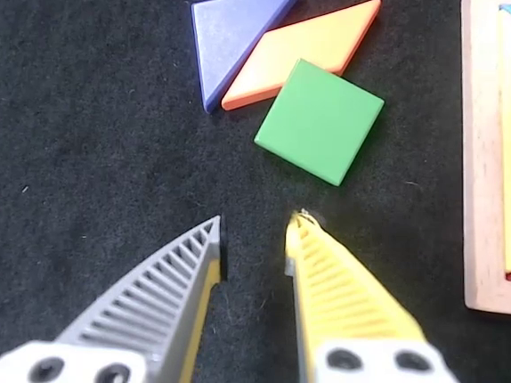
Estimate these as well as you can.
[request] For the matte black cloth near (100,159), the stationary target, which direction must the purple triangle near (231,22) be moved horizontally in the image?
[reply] left
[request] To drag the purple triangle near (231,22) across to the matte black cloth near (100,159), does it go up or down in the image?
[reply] down
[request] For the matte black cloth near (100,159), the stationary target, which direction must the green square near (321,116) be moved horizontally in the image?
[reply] left
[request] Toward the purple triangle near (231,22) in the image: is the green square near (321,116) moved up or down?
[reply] up
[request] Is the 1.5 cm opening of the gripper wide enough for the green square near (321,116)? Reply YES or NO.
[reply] NO
